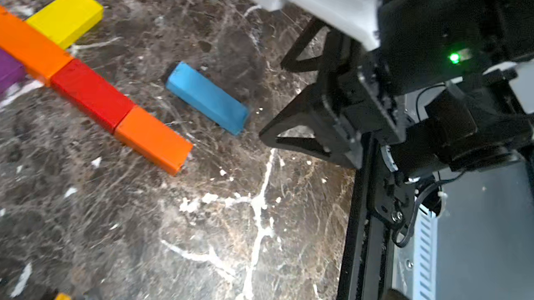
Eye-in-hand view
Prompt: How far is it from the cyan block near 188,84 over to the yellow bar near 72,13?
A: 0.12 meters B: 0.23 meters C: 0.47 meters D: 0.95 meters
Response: A

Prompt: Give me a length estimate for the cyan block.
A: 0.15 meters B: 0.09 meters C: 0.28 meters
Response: B

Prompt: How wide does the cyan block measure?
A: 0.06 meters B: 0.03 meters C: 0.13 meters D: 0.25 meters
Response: B

